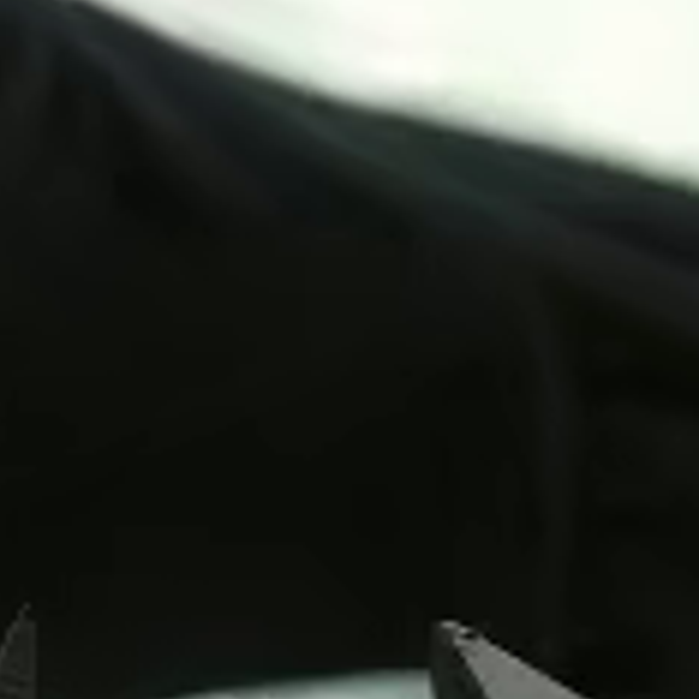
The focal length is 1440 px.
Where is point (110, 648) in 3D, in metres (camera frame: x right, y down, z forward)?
(-0.056, 0.070, 0.330)

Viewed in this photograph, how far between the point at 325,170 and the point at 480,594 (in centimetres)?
11.7

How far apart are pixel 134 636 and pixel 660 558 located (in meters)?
0.153

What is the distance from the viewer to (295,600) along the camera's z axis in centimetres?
35.3

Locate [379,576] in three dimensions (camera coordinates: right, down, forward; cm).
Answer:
(0.8, 5.8, 36.4)

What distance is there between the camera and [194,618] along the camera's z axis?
0.341 m

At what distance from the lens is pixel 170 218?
341 mm

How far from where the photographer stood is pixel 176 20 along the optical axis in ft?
1.161

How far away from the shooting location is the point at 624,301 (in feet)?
1.309

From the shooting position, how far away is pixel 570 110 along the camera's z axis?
16.01 inches

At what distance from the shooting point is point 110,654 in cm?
33.0

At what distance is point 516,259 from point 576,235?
0.022m

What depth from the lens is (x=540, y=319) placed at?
1.267 feet

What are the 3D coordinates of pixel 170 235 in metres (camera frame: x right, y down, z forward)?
(-0.042, -0.027, 0.341)

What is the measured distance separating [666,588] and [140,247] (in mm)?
177

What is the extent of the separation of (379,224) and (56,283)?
0.282 feet

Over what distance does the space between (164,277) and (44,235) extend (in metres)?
0.030

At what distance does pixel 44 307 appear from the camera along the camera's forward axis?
0.325 meters
